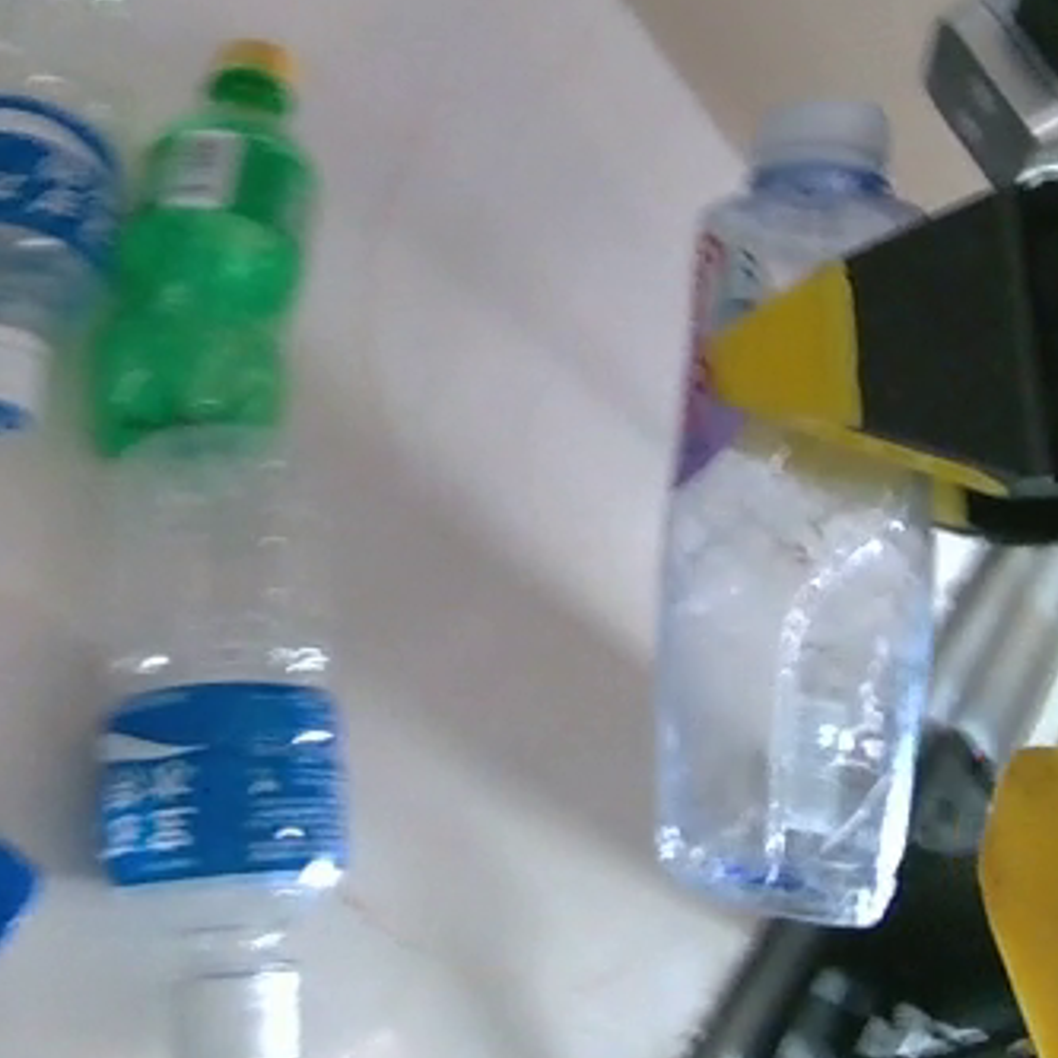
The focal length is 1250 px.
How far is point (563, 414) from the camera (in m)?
0.511
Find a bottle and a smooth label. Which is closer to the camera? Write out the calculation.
Bottle: at (795, 627), depth ≈ 26.7 cm
Smooth label: at (223, 783), depth ≈ 30.5 cm
Compare the depths: 26.7 < 30.5
Closer: bottle
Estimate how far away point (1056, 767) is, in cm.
8.6
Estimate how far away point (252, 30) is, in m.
0.509
